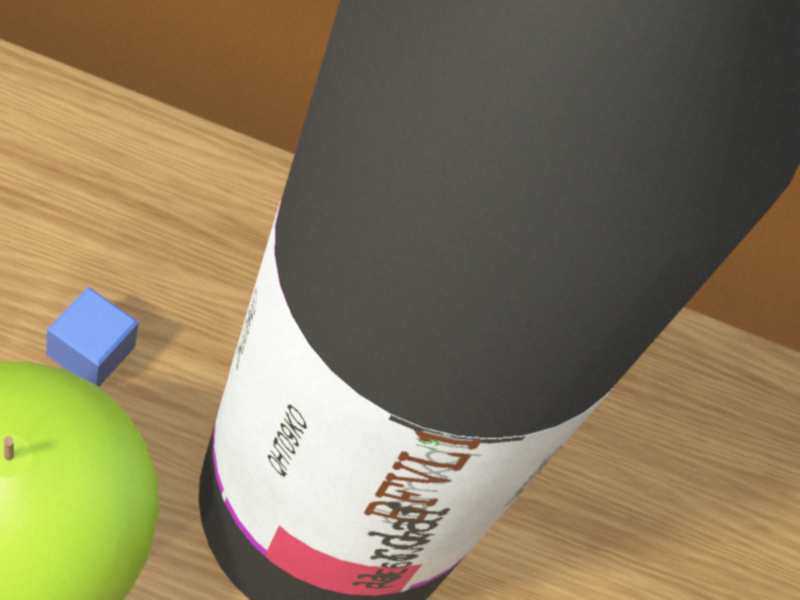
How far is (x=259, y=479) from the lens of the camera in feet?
1.16

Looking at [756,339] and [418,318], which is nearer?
[418,318]

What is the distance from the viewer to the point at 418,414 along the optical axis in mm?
282

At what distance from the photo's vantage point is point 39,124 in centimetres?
48.2

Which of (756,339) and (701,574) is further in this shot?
(756,339)

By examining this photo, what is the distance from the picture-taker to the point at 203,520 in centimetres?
42.2

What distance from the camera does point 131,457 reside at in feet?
1.20

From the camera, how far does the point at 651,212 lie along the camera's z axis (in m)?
0.22

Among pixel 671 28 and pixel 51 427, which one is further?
pixel 51 427

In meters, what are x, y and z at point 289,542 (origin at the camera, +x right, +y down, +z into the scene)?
(-0.030, 0.065, 0.366)

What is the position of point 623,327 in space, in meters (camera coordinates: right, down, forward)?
(0.041, 0.005, 0.250)

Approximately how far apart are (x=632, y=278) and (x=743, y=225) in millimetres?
21

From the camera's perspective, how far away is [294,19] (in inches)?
57.32

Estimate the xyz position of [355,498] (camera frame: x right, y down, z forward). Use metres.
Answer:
(-0.011, 0.048, 0.326)

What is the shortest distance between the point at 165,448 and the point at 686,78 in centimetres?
27.0

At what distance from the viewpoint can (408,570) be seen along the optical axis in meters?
0.37

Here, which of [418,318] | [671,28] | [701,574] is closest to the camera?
[671,28]

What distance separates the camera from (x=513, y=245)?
224 millimetres

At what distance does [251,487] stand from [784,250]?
47.12 inches

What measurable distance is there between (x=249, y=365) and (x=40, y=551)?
0.236 feet

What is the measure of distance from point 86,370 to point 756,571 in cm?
23.5

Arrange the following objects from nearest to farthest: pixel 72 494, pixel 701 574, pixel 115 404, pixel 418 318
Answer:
1. pixel 418 318
2. pixel 72 494
3. pixel 115 404
4. pixel 701 574
